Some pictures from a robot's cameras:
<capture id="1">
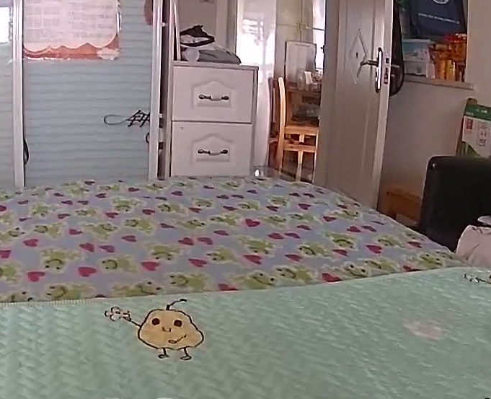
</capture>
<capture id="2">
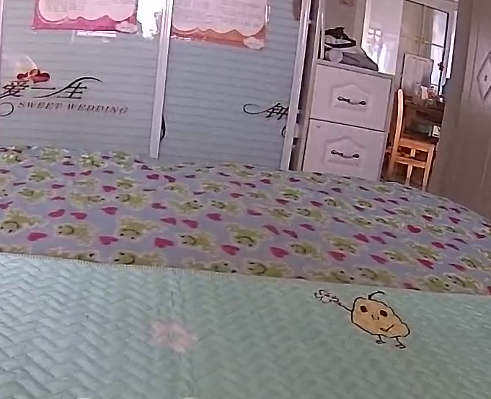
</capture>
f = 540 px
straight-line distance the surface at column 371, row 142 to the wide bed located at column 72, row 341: 204.1 cm.
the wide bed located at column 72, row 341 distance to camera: 44.6 cm.
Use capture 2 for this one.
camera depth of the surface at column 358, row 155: 232.3 cm.
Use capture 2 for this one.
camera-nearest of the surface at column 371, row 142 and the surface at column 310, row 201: The surface at column 310, row 201.
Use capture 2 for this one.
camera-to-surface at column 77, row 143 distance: 211.0 cm.
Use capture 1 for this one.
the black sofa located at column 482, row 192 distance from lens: 165.6 cm.
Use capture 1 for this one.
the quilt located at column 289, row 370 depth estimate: 51.7 cm.
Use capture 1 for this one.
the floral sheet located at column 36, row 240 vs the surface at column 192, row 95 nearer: The floral sheet located at column 36, row 240.
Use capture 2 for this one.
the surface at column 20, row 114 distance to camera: 203.2 cm.
